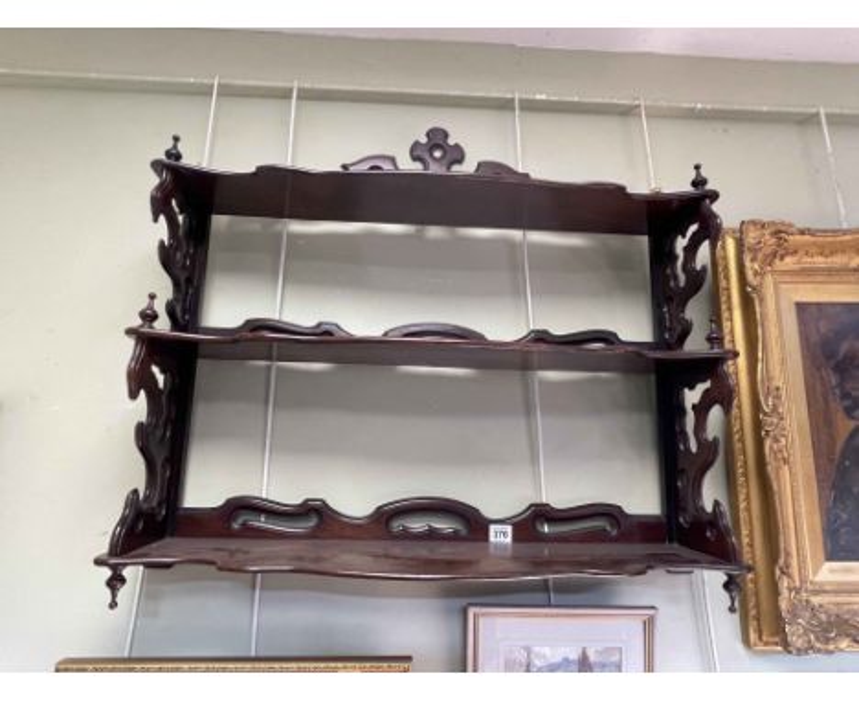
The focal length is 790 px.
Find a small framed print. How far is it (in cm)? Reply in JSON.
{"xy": [560, 640], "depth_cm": 116.1}
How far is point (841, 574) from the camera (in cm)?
117.3
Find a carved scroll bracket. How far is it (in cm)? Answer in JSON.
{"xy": [155, 440], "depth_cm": 113.2}
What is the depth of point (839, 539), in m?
1.188
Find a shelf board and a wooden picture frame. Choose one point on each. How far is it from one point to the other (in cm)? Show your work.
Shelf board: pixel (415, 559), depth ~ 109.9 cm
Wooden picture frame: pixel (239, 664), depth ~ 108.0 cm
Offset across the image ~ 27.8 cm
Depth offset = 109.9 - 108.0 = 1.9 cm
Total distance = sqrt(offset across the image**2 + depth offset**2) = sqrt(27.8**2 + 1.9**2) = 27.9 cm
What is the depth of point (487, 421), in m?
1.265
